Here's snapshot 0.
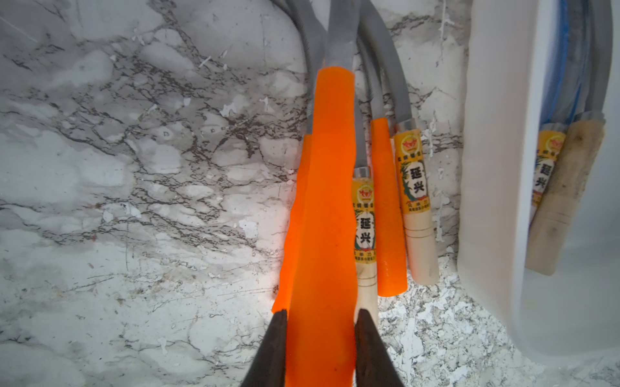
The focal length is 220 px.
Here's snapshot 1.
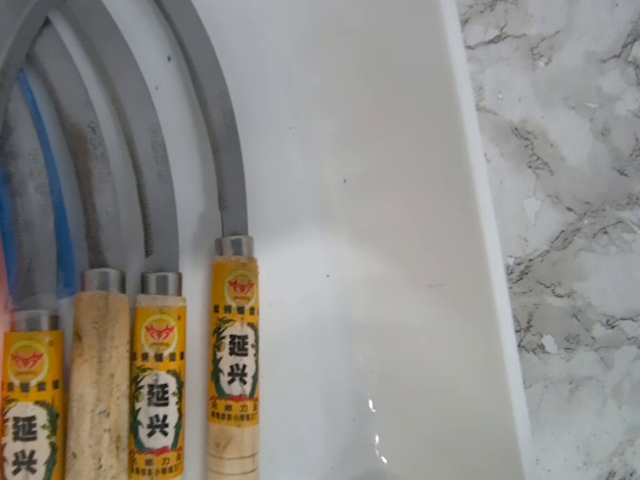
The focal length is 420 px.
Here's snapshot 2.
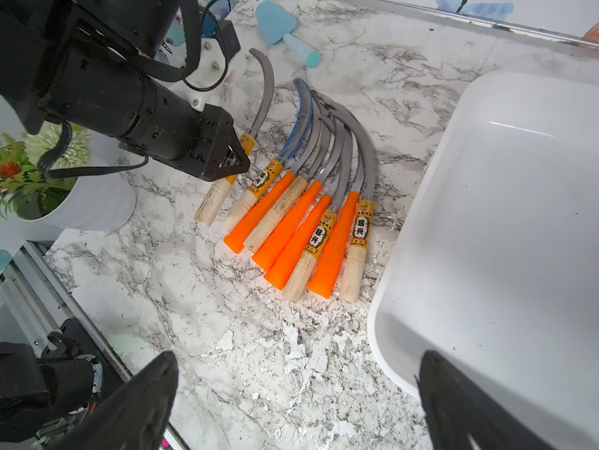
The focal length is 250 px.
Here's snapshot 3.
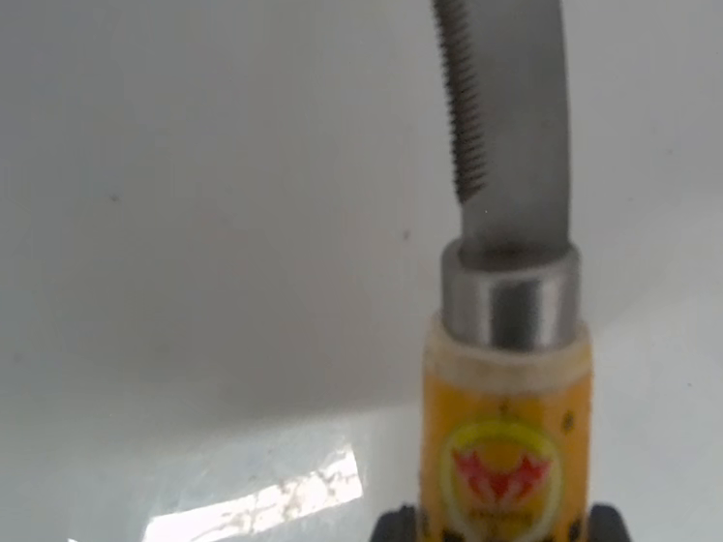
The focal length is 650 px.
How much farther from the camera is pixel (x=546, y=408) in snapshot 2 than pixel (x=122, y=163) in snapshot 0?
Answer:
100 millimetres
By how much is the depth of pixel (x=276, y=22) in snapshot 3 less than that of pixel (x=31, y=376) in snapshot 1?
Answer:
31 millimetres
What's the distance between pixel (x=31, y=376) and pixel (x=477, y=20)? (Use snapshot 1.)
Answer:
289 millimetres
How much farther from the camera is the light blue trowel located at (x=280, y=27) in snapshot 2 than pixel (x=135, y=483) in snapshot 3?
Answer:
369 millimetres
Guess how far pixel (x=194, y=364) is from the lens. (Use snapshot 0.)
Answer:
196 millimetres
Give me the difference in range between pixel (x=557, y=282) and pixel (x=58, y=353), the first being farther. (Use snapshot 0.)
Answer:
50 millimetres
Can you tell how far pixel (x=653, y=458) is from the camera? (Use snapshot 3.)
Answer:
130 millimetres
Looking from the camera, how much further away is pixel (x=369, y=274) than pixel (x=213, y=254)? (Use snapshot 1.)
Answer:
31 millimetres
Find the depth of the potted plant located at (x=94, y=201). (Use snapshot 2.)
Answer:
368 millimetres
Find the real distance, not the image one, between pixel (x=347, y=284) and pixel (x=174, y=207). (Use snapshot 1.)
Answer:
92 millimetres
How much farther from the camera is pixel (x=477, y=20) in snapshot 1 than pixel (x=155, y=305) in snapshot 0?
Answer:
101 millimetres
